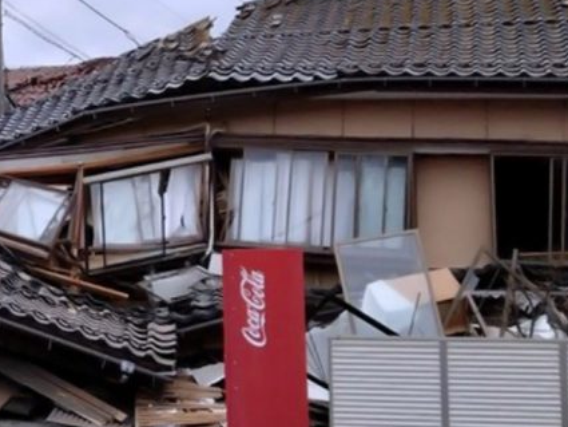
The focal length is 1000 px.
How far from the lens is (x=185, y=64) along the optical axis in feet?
50.6

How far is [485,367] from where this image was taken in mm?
9396

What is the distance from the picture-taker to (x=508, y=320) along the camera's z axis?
12027mm

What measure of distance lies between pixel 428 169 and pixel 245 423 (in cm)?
588

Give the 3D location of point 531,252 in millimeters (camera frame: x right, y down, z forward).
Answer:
(3308, 523, 13823)

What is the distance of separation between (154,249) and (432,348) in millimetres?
5471

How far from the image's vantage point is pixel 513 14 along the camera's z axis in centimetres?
1679

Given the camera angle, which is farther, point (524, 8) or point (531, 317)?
point (524, 8)

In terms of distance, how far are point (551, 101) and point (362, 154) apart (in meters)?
2.57

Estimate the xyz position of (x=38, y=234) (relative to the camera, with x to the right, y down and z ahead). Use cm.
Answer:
(-341, 30, 1366)

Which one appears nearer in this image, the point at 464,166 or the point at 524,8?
the point at 464,166

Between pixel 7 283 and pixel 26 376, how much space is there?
4.52 feet

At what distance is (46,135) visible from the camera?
1449 centimetres

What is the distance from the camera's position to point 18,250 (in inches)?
533

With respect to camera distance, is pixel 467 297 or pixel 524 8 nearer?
pixel 467 297

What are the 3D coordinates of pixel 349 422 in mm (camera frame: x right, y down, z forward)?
(599, 1921, 9299)

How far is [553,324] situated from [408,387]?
2.85 metres

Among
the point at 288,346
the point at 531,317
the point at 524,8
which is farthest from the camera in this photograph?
the point at 524,8

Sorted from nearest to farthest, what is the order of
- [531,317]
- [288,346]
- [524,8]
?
1. [288,346]
2. [531,317]
3. [524,8]

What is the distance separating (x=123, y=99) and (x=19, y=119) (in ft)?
8.99

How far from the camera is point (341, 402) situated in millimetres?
9333

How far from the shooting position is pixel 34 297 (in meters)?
12.4

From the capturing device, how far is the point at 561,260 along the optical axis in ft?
44.8
